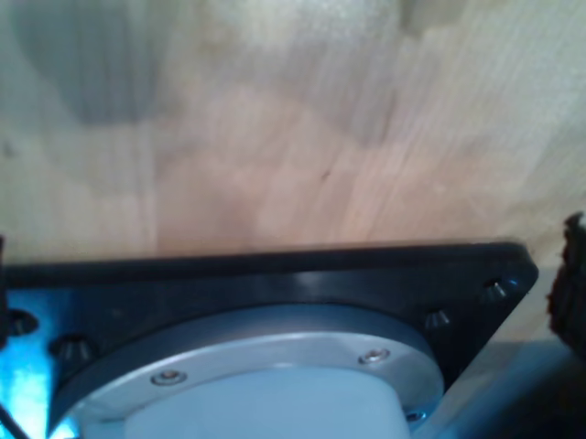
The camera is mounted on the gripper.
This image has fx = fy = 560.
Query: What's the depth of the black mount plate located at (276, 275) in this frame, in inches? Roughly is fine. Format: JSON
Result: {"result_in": 5}
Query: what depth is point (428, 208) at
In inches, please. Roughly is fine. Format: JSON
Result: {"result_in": 5}
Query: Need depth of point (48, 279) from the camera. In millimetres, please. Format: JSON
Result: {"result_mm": 120}
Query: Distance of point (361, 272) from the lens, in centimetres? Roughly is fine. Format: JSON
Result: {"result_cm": 14}
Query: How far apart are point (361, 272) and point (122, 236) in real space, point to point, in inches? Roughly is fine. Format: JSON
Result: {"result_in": 2}
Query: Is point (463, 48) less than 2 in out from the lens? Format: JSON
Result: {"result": false}
